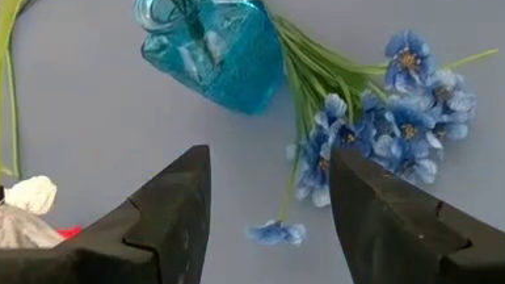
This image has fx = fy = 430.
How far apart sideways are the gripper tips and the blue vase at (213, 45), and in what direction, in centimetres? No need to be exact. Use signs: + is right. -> -2
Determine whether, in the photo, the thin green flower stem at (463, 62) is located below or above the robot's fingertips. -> above
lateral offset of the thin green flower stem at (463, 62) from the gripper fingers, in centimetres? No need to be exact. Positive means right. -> 15
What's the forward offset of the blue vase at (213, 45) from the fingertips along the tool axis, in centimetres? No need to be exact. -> 16
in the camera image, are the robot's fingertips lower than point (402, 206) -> no
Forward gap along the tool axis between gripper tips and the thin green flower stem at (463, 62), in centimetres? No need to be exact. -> 18
